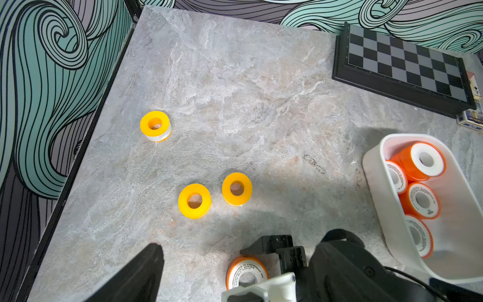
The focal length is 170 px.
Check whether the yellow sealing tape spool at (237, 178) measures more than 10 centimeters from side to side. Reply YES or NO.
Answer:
NO
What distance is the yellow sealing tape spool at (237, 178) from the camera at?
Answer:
about 0.334 meters
